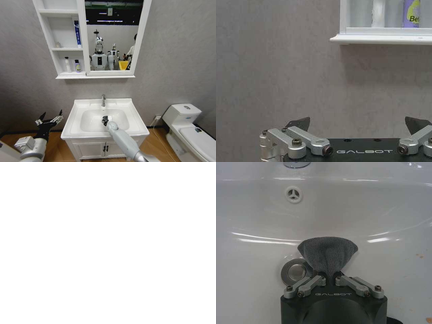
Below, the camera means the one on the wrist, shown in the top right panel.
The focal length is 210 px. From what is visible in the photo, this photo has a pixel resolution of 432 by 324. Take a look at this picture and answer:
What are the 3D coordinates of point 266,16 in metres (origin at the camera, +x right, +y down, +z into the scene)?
(-0.188, -0.213, 0.685)

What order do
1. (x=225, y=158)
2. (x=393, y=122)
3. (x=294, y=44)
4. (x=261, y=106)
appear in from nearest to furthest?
(x=393, y=122) < (x=294, y=44) < (x=261, y=106) < (x=225, y=158)

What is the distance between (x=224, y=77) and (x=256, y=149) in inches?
11.01

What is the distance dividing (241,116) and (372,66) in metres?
0.494

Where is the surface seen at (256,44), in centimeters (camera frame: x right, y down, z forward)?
(-22.6, -12.3, 70.7)

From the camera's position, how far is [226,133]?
0.782 m

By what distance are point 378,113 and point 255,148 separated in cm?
45.5

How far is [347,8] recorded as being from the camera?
538 millimetres

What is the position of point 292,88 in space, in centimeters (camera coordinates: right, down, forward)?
(-10.3, 2.5, 69.5)

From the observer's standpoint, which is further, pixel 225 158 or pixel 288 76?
pixel 225 158

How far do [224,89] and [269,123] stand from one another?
8.08 inches

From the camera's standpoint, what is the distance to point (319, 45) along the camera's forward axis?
0.652 meters

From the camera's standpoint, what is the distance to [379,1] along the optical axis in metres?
0.528

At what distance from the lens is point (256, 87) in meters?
0.728

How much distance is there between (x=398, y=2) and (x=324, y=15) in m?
0.228

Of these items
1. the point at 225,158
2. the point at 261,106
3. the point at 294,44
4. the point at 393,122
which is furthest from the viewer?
the point at 225,158

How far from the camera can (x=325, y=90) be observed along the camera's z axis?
66.5 cm

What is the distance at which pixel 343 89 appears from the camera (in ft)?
2.127

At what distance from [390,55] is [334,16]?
21.2cm

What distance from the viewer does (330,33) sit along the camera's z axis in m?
0.638

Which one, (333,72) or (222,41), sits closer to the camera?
(333,72)

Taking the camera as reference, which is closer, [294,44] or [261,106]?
[294,44]

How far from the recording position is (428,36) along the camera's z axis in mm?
467
